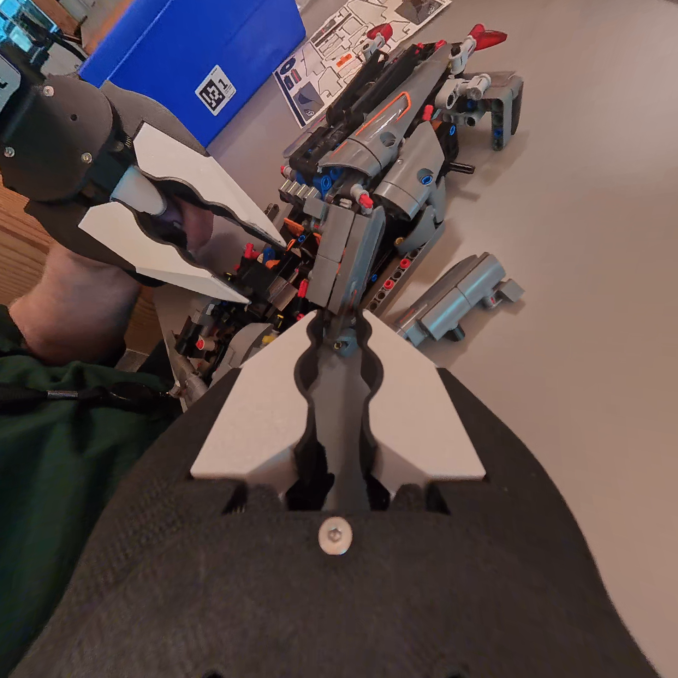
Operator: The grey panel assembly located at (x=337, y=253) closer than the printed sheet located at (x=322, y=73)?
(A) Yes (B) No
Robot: (A) Yes
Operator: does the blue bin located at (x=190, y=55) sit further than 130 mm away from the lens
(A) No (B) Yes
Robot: (B) Yes
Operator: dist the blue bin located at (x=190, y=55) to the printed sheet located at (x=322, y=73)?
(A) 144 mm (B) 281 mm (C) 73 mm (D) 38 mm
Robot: (A) 144 mm
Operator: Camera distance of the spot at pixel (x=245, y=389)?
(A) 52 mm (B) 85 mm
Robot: (B) 85 mm
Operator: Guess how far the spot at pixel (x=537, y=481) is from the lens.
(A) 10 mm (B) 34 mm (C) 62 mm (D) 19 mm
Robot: (C) 62 mm
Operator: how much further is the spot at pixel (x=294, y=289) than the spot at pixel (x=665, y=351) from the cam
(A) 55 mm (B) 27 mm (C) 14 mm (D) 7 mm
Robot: (A) 55 mm
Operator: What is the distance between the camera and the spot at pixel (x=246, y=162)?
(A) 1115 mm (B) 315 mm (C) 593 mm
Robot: (B) 315 mm
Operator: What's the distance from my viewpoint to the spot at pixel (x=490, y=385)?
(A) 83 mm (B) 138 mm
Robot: (B) 138 mm
